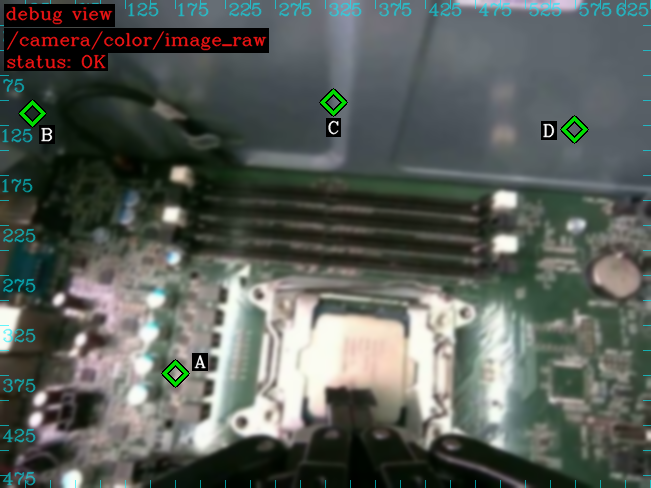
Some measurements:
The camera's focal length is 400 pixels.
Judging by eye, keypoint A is 18 centimetres from the camera.
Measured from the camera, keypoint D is 15 centimetres away.
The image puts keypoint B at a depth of 15 centimetres.
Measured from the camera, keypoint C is 15 centimetres away.
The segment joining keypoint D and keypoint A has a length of 19 centimetres.
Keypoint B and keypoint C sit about 12 centimetres from each other.
